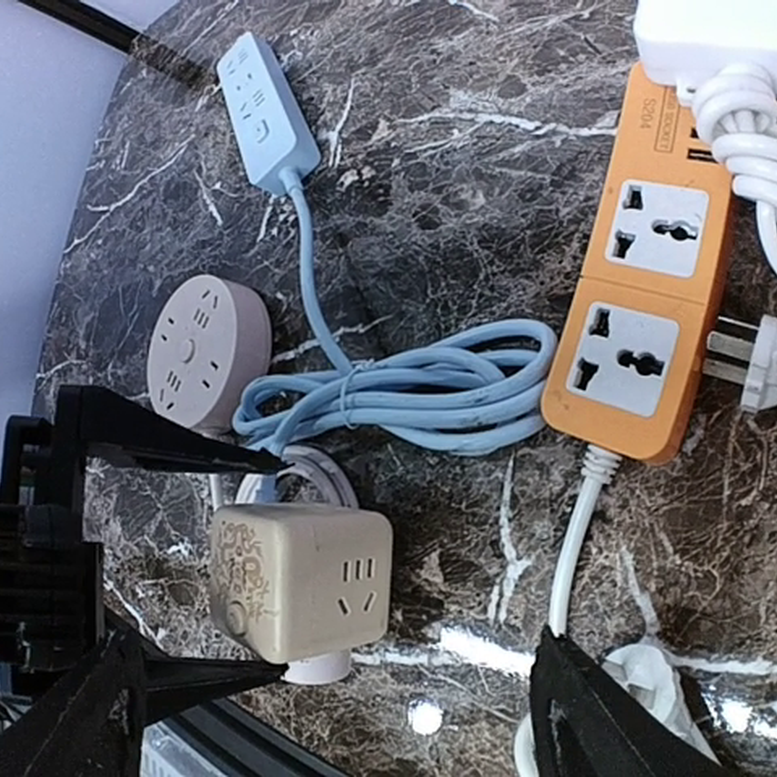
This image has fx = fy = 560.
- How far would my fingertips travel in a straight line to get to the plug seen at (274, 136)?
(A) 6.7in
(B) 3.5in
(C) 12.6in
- C
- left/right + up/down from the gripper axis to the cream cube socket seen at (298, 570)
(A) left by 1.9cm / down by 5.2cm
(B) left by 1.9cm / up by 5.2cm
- A
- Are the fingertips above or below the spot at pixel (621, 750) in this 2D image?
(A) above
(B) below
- A
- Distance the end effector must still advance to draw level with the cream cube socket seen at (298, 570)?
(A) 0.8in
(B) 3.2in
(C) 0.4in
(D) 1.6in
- B
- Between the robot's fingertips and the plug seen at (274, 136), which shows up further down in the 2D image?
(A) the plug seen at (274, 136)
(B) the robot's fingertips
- B
